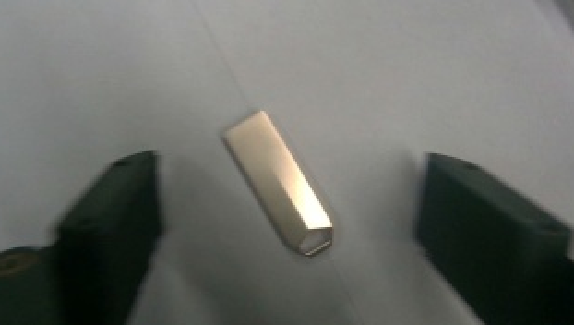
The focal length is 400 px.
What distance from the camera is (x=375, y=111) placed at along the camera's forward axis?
10.9 centimetres

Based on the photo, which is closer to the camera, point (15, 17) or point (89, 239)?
point (89, 239)

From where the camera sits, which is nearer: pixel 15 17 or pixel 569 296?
pixel 569 296

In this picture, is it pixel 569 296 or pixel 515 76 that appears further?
pixel 515 76

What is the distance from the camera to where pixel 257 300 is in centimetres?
10.4

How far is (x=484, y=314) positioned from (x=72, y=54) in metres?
0.11

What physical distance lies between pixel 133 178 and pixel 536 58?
0.11 m

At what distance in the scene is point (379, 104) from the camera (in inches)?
4.31

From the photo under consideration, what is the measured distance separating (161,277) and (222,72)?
57 millimetres

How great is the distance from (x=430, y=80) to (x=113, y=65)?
8.6 centimetres

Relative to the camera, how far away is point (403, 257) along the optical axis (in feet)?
0.35

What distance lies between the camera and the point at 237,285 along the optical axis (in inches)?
4.08

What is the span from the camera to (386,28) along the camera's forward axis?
111 mm

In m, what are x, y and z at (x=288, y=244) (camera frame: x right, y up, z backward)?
(0.000, -0.021, -0.104)

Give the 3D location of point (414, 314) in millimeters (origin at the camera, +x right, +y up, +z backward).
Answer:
(32, -39, -106)

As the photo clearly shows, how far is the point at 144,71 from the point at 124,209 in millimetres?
53

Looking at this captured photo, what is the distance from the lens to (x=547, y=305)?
0.215 ft

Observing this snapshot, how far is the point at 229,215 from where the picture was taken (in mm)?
105

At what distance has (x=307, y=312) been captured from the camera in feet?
0.34

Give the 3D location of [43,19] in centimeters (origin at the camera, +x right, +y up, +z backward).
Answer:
(-6.7, 4.0, -10.5)

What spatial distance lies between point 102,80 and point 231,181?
45mm
